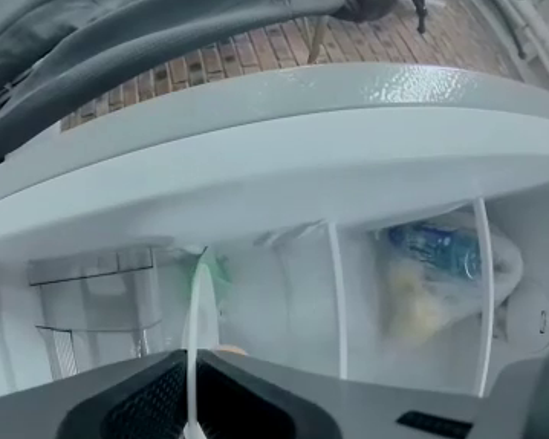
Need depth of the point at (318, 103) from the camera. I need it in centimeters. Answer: Approximately 7.5 centimeters.
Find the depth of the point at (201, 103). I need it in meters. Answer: Approximately 0.071 meters.
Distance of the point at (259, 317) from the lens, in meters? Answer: Approximately 0.483 meters.
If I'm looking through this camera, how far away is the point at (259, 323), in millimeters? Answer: Approximately 481 millimeters.
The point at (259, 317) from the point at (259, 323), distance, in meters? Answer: Approximately 0.014 meters.
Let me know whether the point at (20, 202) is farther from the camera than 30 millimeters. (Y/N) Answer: Y.
